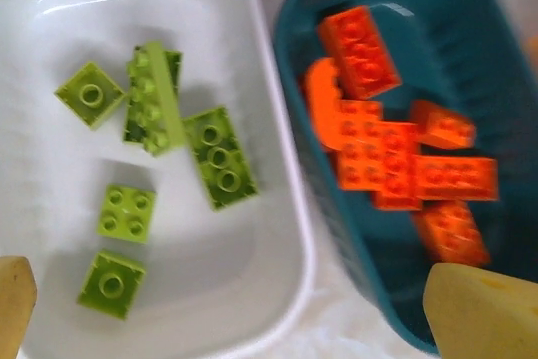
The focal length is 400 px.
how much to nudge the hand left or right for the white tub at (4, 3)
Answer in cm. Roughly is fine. Left by 13 cm
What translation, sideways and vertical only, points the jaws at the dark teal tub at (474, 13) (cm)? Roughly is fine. Right by 17 cm, up by 3 cm
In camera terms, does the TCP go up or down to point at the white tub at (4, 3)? Up
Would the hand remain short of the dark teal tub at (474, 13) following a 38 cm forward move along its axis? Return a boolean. False
